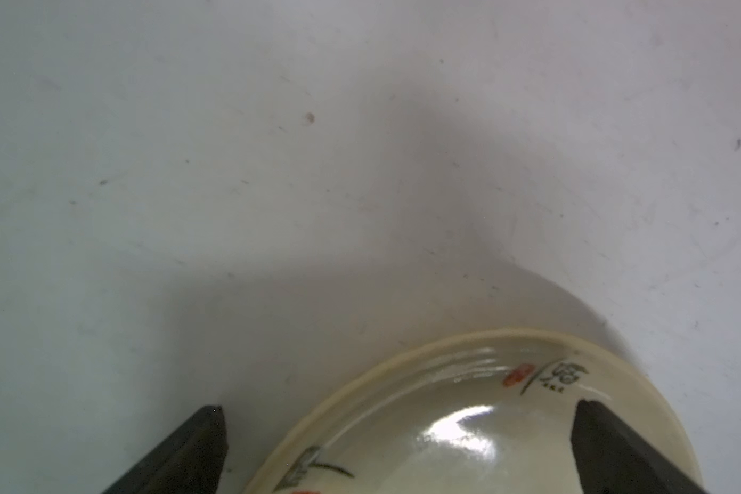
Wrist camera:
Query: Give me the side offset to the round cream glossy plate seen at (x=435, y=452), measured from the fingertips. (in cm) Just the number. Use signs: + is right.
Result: +1
